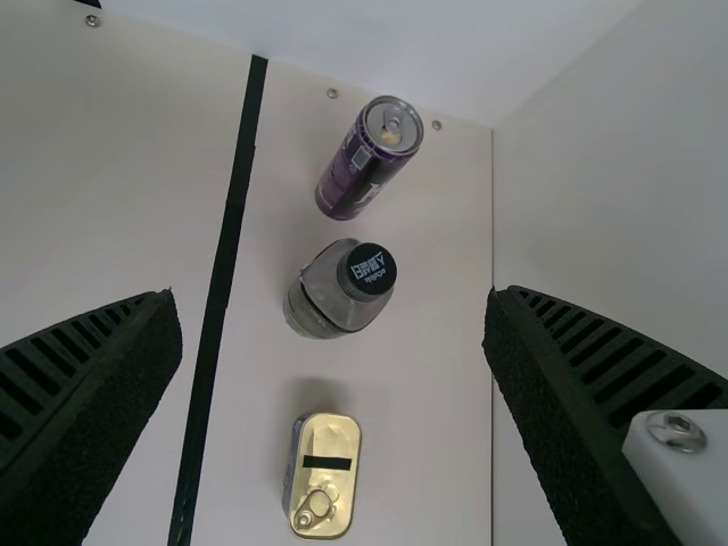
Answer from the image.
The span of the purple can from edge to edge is 52 mm.
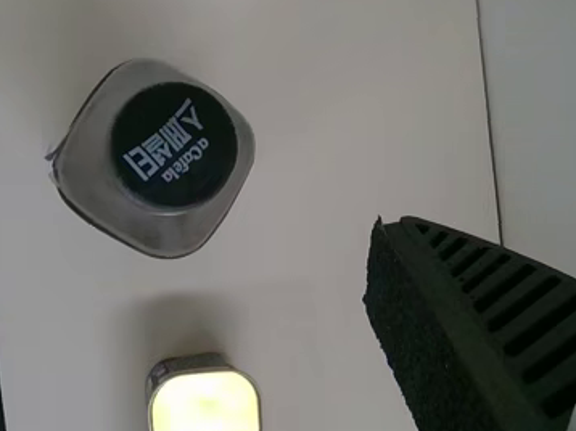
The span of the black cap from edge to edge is 37 mm.
